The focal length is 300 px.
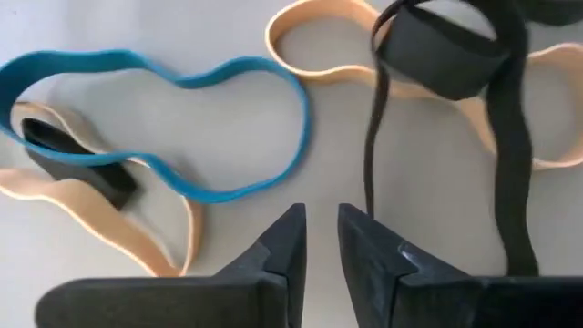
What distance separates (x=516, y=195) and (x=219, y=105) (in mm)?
141

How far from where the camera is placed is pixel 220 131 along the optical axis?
0.479 feet

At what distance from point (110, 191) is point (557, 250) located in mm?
205

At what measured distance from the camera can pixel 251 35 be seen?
14.7 cm

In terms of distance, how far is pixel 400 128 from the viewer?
0.14 metres

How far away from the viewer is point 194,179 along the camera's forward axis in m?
0.15

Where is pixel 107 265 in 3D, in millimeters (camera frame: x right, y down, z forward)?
(-95, 50, 148)

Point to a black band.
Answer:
[506, 137]

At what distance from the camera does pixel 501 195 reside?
12.8cm

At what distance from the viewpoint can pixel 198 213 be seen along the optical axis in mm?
140

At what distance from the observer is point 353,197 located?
139mm

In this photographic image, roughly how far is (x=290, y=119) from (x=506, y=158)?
0.319 ft

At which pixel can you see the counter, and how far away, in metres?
(219, 26), 0.149 metres

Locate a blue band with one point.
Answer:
(173, 77)

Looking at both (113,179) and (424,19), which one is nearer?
(424,19)

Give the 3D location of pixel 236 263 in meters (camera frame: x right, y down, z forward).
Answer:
(-0.013, 0.021, 0.064)

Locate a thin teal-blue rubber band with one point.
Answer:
[182,108]

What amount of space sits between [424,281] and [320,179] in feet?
0.29

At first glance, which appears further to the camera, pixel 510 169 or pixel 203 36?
pixel 203 36

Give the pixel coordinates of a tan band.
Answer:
(100, 214)

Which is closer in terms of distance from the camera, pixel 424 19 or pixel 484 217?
pixel 424 19

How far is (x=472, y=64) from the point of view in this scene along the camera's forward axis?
0.336 ft
